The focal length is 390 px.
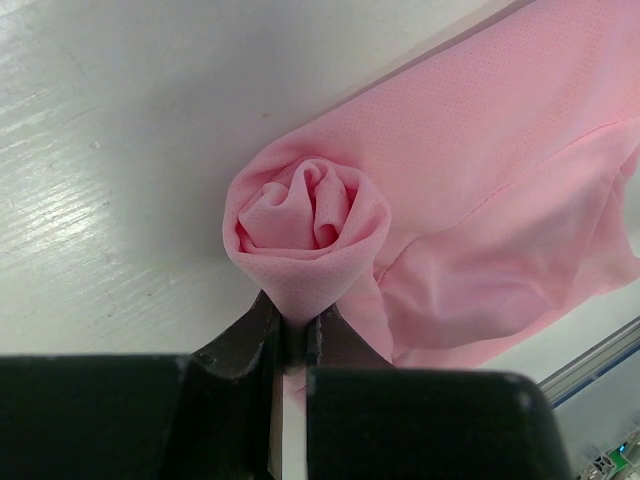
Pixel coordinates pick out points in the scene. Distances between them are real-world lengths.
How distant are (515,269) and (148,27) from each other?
202 millimetres

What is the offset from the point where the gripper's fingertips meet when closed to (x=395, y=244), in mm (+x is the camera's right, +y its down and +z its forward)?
(40, -17, 23)

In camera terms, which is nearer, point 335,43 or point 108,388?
point 108,388

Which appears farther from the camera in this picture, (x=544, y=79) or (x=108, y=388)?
(x=544, y=79)

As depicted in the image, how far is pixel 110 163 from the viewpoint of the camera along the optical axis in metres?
0.113

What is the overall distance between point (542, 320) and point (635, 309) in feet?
0.642

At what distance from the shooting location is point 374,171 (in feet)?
0.482

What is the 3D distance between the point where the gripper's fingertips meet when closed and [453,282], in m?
0.089

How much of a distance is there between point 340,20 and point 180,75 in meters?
0.051

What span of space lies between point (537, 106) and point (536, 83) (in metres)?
0.010

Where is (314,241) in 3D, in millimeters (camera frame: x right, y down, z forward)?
(-1, 0, 128)

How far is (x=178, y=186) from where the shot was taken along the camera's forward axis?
0.125 metres

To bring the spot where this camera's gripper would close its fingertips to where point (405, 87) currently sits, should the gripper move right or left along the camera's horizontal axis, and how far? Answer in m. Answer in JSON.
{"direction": "right", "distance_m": 0.036}

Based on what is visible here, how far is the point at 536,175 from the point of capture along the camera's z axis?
7.25 inches

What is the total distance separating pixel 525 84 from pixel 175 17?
129 mm

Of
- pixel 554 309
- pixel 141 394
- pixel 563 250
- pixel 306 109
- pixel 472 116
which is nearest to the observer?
pixel 141 394

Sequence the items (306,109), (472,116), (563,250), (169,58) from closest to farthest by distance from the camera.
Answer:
(169,58), (306,109), (472,116), (563,250)

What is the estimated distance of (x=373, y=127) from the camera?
0.138m

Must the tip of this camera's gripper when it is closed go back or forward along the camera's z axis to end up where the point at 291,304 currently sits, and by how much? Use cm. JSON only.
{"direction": "back", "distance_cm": 3.4}

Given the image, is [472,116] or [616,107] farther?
[616,107]

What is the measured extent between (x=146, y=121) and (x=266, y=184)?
39mm

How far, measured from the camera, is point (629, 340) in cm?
41.4

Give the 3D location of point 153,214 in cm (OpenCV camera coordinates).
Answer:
(-5.4, -0.9, 12.7)

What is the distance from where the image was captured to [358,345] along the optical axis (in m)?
0.086

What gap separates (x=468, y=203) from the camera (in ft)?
0.574

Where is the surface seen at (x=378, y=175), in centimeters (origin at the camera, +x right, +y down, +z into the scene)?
(2.3, -2.5, 14.8)

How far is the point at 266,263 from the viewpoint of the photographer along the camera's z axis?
0.361 ft
